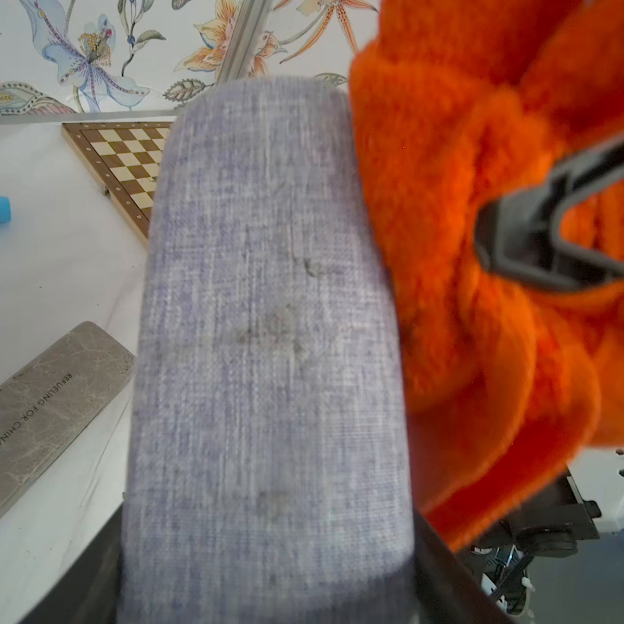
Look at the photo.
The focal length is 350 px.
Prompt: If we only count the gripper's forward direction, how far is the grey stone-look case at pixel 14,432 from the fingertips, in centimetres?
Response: 13 centimetres.

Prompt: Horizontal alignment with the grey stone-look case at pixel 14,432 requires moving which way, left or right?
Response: Left.

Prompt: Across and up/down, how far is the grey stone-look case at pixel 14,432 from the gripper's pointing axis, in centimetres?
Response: Left by 19 centimetres; down by 11 centimetres.

